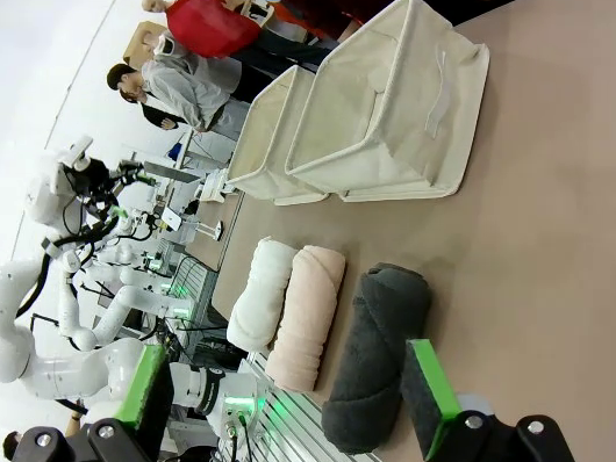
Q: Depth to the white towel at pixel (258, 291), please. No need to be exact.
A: 75 centimeters, roughly.
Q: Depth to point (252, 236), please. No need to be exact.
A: 111 centimeters, roughly.
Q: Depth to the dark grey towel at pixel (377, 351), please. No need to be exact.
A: 42 centimeters, roughly.
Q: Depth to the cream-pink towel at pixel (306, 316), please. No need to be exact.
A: 59 centimeters, roughly.
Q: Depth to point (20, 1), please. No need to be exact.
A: 356 centimeters, roughly.
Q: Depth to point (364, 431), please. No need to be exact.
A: 41 centimeters, roughly.
